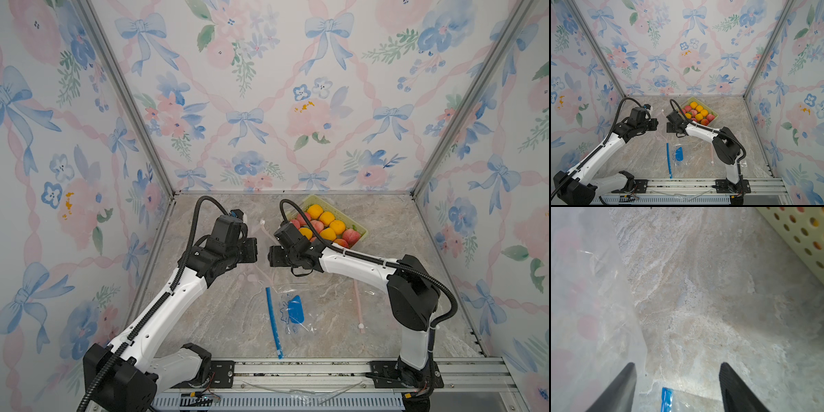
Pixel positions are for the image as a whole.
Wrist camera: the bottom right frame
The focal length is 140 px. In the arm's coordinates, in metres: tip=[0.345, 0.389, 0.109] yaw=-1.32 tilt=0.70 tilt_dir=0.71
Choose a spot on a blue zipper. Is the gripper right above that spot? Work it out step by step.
Blue zipper: at (667, 400)
Spot straight below the gripper: (704, 344)
Error right in the image ≈ -0.054 m
Error up in the image ≈ -0.074 m
Image right, in the arm's axes = (cos(yaw), sin(yaw)) = (cos(-1.32), sin(-1.32)) = (0.248, -0.969)
Image up, in the arm's axes = (-sin(yaw), cos(yaw)) = (0.969, 0.248)
Move = error right × image right + error up × image up = -0.054 × (0.248, -0.969) + (-0.074) × (0.969, 0.248) = (-0.085, 0.034) m
Target = tip + move = (0.345, 0.389) + (-0.085, 0.034) = (0.260, 0.423) m
Length of the move = √((-0.085)² + 0.034²) = 0.092 m
Lined up (within 0.02 m)? 0.092 ≥ 0.02, so no
